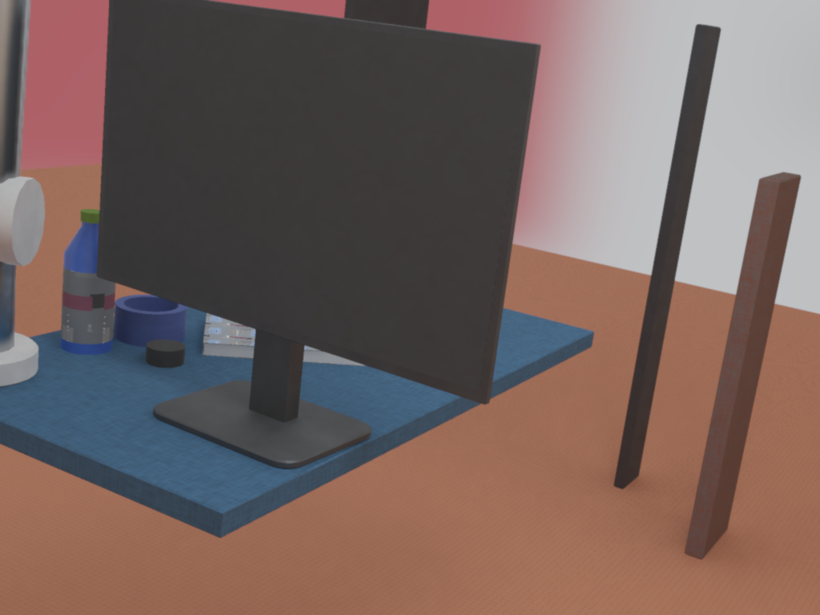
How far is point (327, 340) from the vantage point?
4.054 ft

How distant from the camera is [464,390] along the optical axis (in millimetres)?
1146

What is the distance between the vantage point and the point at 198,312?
1.732m

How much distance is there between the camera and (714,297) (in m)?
5.693

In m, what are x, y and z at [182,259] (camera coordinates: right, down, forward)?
(-0.274, -0.057, 1.342)

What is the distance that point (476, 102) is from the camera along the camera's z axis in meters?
1.086

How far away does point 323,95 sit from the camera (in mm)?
1187

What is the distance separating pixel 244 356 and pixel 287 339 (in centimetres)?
28.1

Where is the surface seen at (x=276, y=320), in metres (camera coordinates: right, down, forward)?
(-0.152, 0.015, 1.273)

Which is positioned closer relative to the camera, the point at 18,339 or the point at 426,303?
the point at 426,303

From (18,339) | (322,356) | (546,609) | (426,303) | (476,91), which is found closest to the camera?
(476,91)

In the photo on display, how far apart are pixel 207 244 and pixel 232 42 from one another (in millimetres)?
237

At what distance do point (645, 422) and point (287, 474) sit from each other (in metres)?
2.152

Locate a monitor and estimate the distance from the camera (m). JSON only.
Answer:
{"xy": [313, 200], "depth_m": 1.217}

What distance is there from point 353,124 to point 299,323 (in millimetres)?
236

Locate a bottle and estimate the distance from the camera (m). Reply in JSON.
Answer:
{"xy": [86, 294], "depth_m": 1.459}

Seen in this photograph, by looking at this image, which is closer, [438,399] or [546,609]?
[438,399]

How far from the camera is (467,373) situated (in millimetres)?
1140

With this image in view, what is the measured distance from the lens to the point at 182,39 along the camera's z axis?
4.223 ft
